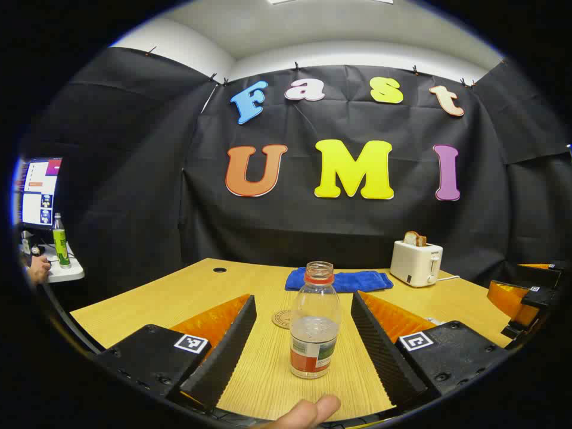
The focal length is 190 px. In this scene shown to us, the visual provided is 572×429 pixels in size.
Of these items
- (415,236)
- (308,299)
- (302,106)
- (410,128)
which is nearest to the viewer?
(308,299)

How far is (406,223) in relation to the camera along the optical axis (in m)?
0.64

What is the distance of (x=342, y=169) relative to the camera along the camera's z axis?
28.18 inches

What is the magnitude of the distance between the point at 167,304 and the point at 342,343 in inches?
16.36

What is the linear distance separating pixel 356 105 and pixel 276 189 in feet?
1.97

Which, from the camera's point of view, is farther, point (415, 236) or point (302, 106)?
point (302, 106)

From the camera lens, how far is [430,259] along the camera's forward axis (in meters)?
0.44

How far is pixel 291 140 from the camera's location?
79.6cm

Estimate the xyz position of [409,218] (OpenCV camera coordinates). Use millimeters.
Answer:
(485, 19, 632)

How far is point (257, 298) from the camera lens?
46.4 cm

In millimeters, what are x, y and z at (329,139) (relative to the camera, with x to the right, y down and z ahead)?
(179, -372, 741)

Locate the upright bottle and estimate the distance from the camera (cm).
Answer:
[314, 326], 16.2 cm

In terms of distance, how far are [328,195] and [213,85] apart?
115.7 cm

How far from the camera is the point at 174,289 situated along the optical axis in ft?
1.47

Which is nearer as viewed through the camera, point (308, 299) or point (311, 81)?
point (308, 299)

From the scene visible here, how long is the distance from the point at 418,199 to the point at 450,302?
1.539 ft

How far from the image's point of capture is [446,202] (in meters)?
0.58

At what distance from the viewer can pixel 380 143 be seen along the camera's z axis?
0.67 metres
